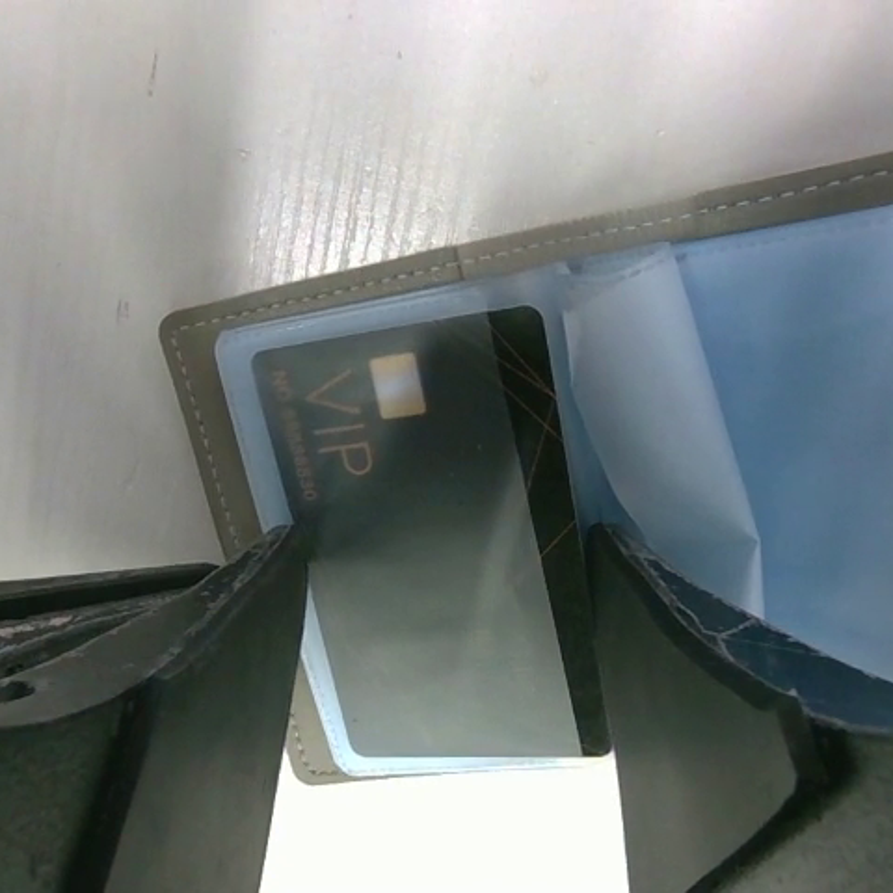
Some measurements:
**Scanning the photo from the right edge inward, does the black VIP card located at (410, 410) show up later than the wallet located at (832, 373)?
[A] yes
[B] no**
[A] yes

**To push the wallet away from the gripper, which side of it should your hand go on, right or left, as seen from the camera?
[A] right
[B] left**
[B] left

